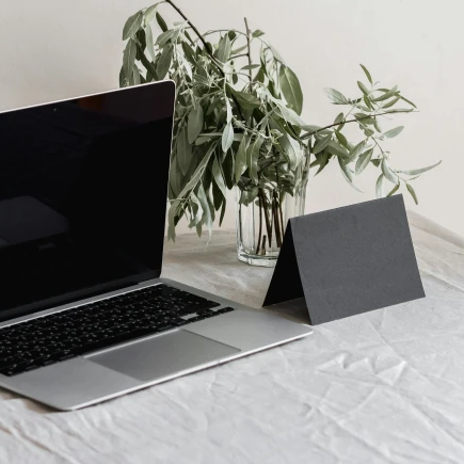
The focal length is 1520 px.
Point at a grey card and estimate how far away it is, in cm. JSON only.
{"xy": [347, 261], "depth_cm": 164.3}
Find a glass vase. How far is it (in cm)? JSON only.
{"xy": [267, 222], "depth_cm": 179.3}
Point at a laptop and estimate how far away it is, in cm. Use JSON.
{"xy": [67, 251], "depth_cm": 160.7}
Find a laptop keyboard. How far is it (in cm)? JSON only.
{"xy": [88, 329], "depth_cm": 155.6}
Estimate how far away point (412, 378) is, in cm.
147.1
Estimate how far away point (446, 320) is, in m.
1.619
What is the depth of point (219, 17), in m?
2.044
